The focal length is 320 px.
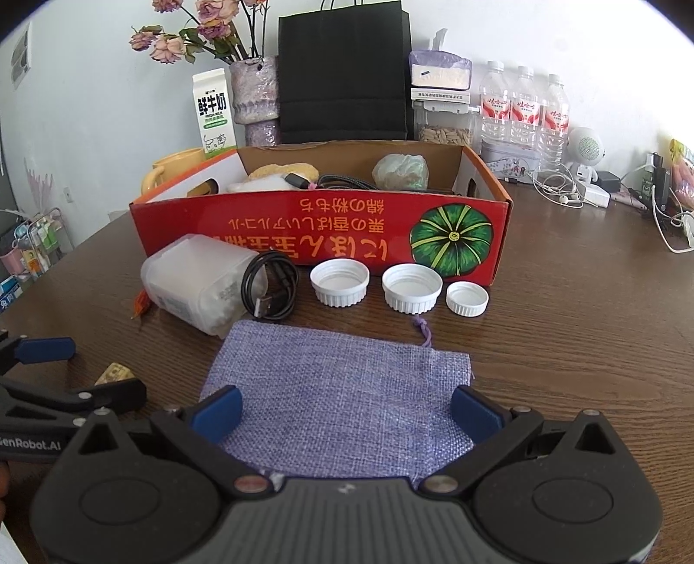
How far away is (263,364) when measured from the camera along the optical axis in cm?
16.8

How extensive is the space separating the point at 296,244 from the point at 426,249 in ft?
0.317

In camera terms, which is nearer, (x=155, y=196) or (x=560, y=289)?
(x=560, y=289)

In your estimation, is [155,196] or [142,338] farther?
[155,196]

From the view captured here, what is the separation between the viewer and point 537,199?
0.401m

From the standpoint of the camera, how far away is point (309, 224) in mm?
226

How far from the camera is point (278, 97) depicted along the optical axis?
0.540m

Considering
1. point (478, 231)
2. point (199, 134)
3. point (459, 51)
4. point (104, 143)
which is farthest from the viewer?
point (104, 143)

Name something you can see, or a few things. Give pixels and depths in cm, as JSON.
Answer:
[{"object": "red box", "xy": [321, 226], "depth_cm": 22.5}, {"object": "wrapped packet", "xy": [440, 72], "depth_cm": 40.0}]

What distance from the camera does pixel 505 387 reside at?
161 mm

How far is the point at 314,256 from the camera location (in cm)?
24.5

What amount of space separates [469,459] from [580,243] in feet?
1.159

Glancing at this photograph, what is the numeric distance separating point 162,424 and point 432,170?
411mm

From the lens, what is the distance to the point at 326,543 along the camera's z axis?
0.041 metres

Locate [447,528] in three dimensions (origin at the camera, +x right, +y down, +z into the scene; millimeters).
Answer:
(17, 35, 43)

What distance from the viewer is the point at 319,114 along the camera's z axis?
20.90 inches

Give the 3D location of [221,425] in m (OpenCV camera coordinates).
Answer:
(-0.046, 0.041, 0.108)

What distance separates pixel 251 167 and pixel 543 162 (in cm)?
53.5
